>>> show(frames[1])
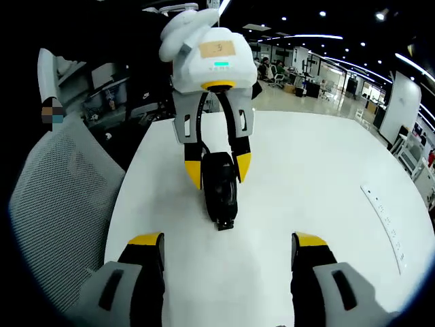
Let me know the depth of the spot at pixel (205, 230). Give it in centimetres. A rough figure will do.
20
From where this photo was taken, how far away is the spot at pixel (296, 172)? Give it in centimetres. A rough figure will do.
29
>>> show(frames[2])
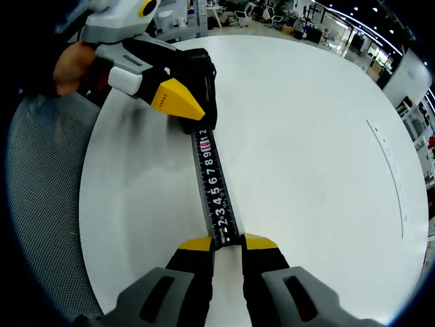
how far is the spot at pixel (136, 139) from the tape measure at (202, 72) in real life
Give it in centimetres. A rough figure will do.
13
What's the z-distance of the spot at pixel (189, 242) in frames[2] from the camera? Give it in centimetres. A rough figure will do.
9
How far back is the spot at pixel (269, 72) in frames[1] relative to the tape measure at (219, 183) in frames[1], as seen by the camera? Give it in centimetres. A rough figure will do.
387
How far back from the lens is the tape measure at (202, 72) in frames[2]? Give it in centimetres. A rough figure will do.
12
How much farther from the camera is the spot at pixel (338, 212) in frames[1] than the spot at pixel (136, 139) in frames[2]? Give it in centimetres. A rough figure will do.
3
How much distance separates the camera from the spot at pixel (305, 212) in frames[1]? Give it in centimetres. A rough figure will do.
22
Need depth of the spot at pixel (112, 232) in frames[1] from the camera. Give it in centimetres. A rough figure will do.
18
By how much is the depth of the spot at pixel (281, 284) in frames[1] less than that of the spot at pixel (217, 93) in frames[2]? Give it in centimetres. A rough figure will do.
7
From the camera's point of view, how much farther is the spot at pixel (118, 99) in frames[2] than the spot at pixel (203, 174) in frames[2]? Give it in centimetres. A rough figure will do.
8
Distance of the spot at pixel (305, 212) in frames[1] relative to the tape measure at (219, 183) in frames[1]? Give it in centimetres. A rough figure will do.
17
